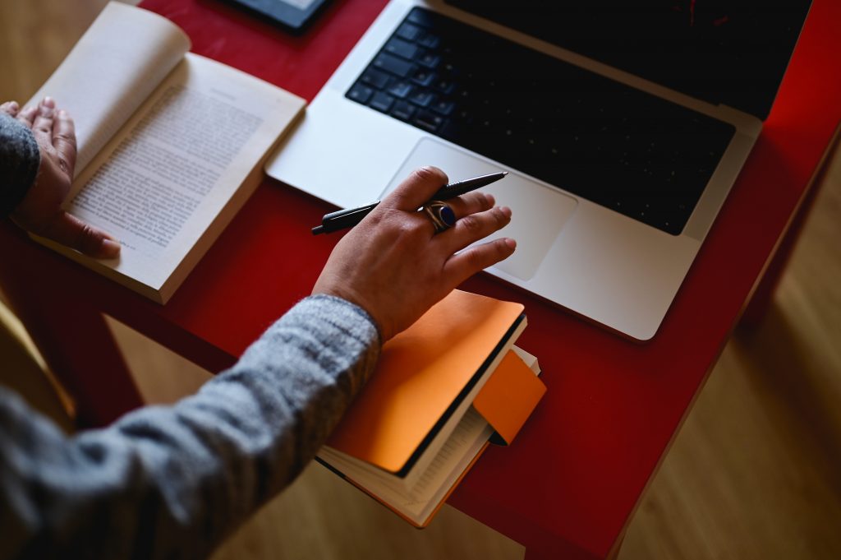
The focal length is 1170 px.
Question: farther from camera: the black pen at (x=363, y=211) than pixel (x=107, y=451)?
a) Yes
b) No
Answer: a

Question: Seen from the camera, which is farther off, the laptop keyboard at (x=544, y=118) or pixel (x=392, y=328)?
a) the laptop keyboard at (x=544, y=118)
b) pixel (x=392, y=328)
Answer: a

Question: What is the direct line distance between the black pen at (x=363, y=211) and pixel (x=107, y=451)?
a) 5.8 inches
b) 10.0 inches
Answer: b

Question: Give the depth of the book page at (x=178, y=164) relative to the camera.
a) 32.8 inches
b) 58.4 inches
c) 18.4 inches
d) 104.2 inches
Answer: a

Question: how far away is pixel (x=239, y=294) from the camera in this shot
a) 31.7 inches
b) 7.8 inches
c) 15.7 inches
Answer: a

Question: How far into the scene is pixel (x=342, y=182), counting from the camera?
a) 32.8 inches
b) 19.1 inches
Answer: a

